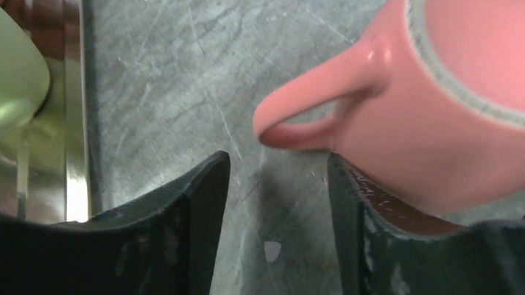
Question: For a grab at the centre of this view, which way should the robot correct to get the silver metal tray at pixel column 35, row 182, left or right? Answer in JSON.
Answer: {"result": "left"}

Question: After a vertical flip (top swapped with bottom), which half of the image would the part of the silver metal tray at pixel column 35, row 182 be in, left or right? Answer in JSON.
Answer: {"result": "left"}

